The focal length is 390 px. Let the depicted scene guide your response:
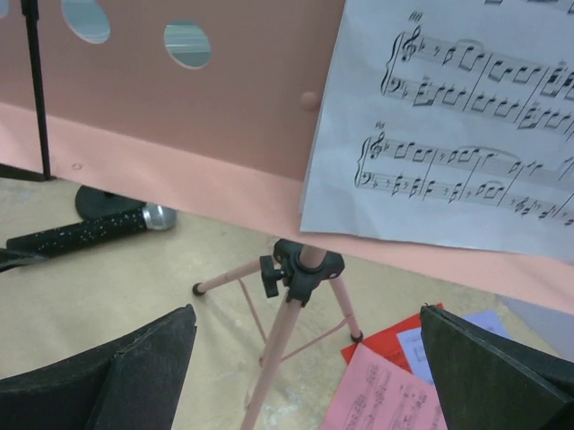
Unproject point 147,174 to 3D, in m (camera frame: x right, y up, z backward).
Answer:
(-0.066, 0.019, -0.191)

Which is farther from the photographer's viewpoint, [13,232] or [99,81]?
[13,232]

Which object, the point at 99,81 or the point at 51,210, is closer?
the point at 99,81

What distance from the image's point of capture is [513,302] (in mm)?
685

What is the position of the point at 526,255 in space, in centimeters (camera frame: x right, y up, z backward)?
(11.7, -2.0, -18.2)

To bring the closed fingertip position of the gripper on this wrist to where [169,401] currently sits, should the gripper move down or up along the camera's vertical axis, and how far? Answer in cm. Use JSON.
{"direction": "down", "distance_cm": 1.9}

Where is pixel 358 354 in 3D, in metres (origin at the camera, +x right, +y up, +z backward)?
(0.111, -0.216, -0.593)

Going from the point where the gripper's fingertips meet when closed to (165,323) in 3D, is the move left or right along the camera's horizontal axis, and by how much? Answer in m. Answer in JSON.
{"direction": "left", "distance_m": 0.044}

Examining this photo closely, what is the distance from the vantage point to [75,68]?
18.0 cm

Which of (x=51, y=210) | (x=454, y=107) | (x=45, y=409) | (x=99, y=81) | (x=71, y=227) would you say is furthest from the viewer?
(x=51, y=210)

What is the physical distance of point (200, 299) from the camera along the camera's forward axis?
1.984 feet

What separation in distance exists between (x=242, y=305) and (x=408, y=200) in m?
0.485

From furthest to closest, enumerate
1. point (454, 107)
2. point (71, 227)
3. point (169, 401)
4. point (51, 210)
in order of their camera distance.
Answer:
point (51, 210) → point (71, 227) → point (454, 107) → point (169, 401)

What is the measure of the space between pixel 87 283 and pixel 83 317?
0.174 feet

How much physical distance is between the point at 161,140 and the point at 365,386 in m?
0.500

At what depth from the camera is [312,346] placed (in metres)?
0.590

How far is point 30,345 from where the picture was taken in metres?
0.528

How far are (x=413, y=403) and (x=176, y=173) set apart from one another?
1.750 feet

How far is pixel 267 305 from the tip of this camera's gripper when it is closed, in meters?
0.486

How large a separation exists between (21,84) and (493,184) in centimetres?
22.4

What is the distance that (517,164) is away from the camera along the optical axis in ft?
0.496

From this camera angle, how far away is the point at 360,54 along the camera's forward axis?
0.429 ft

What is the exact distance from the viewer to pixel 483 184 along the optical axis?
15.9 cm

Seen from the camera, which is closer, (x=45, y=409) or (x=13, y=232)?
(x=45, y=409)

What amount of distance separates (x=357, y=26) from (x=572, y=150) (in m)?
0.097

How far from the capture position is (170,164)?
7.70 inches

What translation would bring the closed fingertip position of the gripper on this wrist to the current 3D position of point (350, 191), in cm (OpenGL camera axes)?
(1.9, 4.8, -1.8)
